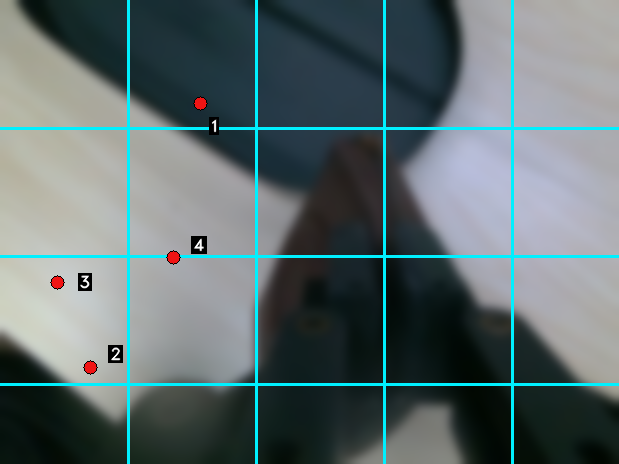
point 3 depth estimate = 306mm
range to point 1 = 278mm
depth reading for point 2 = 305mm
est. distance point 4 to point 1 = 102mm
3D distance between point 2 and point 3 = 64mm
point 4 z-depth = 289mm
